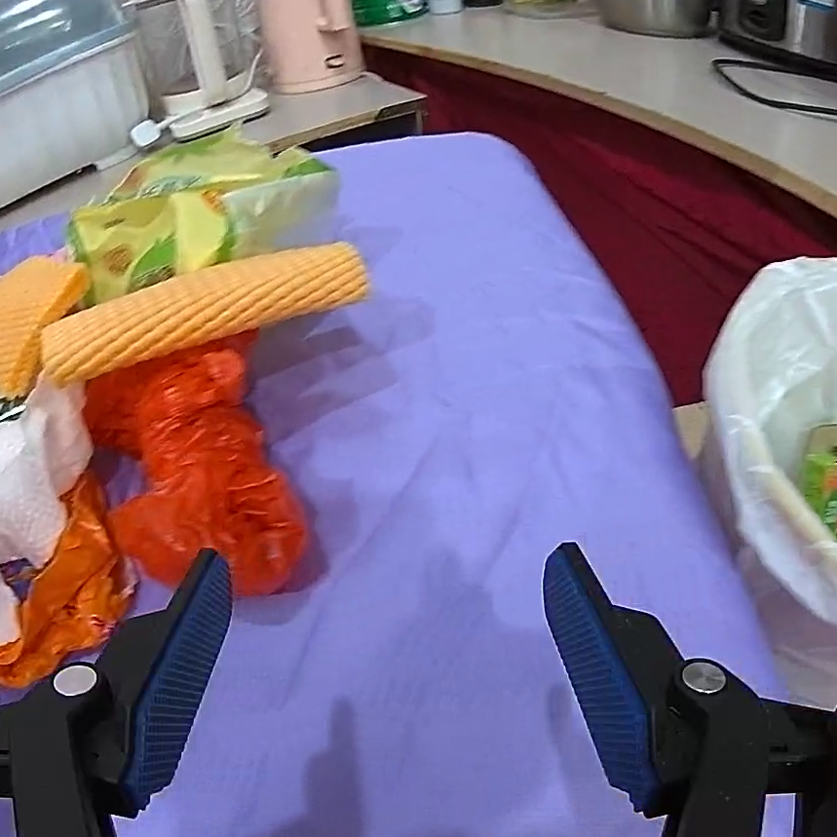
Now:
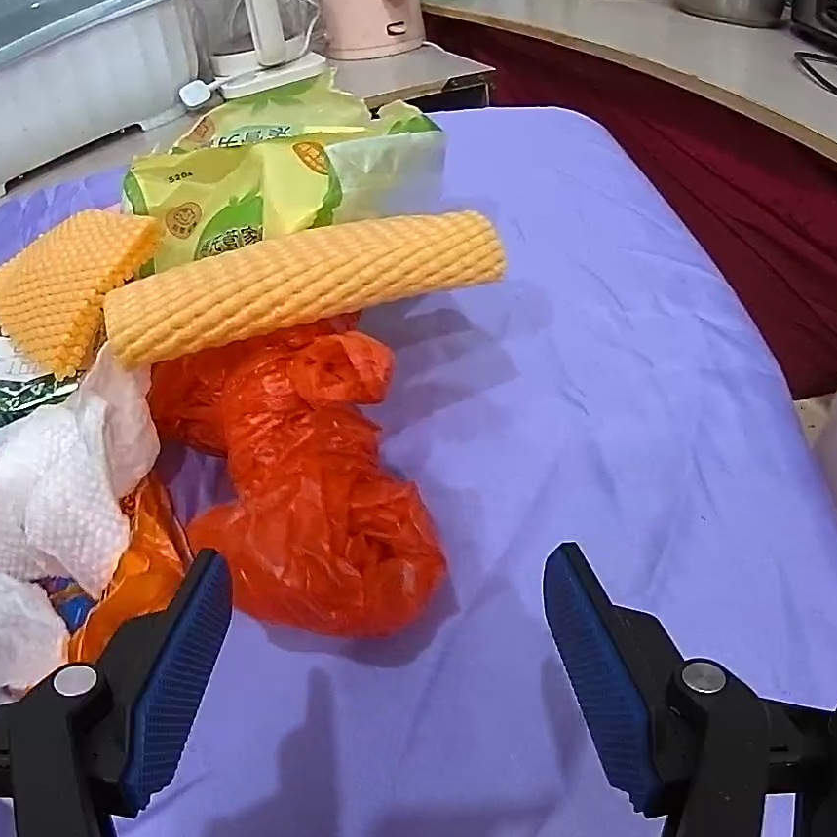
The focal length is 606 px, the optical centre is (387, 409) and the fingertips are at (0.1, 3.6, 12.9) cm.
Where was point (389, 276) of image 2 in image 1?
[263, 303]
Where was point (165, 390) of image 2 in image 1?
[97, 405]
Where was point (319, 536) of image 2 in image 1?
[200, 511]
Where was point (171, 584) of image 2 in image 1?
[101, 559]
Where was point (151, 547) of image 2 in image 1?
[85, 530]
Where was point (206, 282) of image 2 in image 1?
[117, 315]
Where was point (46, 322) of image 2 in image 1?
[1, 352]
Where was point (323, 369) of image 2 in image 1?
[203, 380]
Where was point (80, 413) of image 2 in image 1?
[25, 424]
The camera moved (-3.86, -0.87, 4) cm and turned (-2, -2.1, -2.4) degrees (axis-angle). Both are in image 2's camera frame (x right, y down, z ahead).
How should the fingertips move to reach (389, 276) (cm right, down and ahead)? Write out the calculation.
In image 1: (263, 303)
Lens distortion: small
Without the rotation = (263, 303) rotated by (2, 2.1, 2.4) degrees = (290, 277)
Shift in x = 290 - 389 = -99 px
Pixels from centre = 290 - 387 = -97 px
Depth = (focal length × move right - pixels from centre × move ahead) / shift = (606 × (-3.86) - (-97) × 4) / (-99) = (-2339.16 - (-388)) / (-99) = -1951.16 / (-99) = 19.7 cm
Right of the camera = (x - centre x) × depth / focal length = (389 - 387) × 19.7 / 606 = 0.1 cm
Down from the camera = (y - centre y) × depth / focal length = (276 - 409) × 19.7 / 606 = -4.3 cm
From the fingertips = (right, down, depth) - fingertips = (0.1, -4.3, 19.7) - (0.1, 3.6, 12.9) = (0.0, -7.9, 6.8) cm
Between the fingers? no
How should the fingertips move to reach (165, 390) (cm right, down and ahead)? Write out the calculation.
In image 1: (97, 405)
Lens distortion: too large to triangulate
Depth ≈ 21.0 cm
Right of the camera ≈ -8.1 cm
Down from the camera ≈ -0.7 cm
From the fingertips = (right, down, depth) - fingertips = (-8.1, -0.7, 21.0) - (0.1, 3.6, 12.9) = (-8.2, -4.3, 8.1) cm
Between the fingers? no
